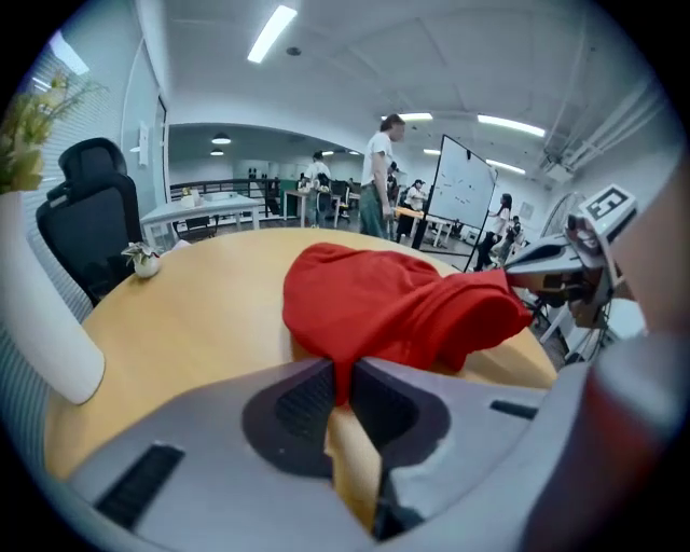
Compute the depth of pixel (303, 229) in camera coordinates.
66.1 cm
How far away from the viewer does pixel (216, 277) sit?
29.2 cm
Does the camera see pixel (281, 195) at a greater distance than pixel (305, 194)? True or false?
true
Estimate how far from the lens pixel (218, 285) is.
27.4 cm
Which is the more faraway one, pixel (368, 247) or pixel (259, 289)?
pixel (368, 247)
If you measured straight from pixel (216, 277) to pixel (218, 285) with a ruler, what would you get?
3.2 cm
